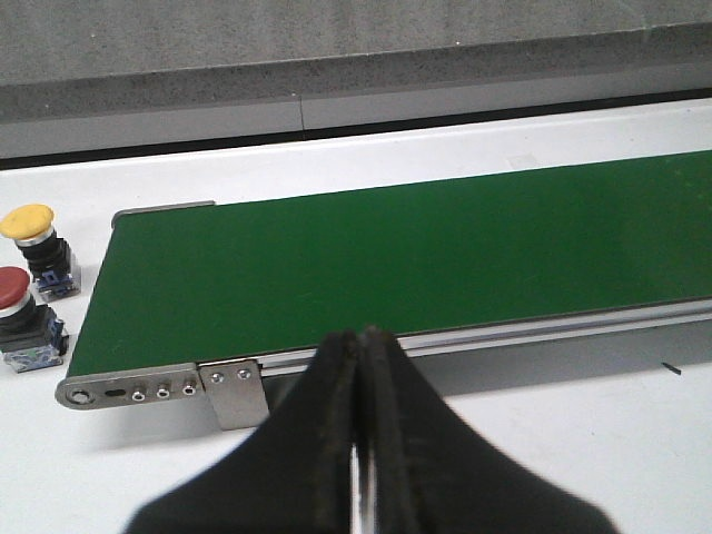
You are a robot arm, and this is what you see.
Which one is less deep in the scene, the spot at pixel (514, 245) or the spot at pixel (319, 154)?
The spot at pixel (514, 245).
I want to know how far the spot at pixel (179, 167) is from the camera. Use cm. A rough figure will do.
59 cm.
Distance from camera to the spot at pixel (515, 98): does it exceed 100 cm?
No.
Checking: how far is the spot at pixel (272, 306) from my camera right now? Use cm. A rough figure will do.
35 cm.
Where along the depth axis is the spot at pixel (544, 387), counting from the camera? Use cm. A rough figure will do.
37 cm.
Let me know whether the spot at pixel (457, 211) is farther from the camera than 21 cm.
Yes.
